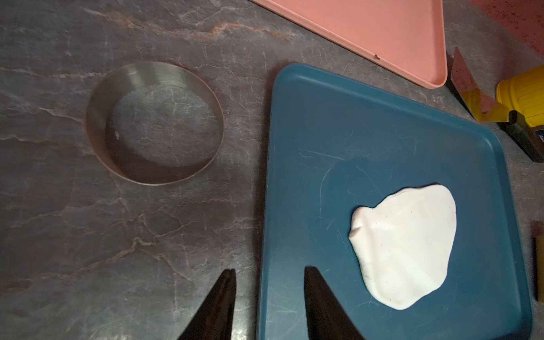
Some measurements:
If a wipe transition reveals the image starting from the left edge, is the gripper revealed before or after the dough?
Before

If you cut the picture in two and binned the half without the dough, which half, right or left, did you bin?
Left

Which thirds line could the tray at (359, 143) reach without crossing the centre of the frame: left or right?
Right

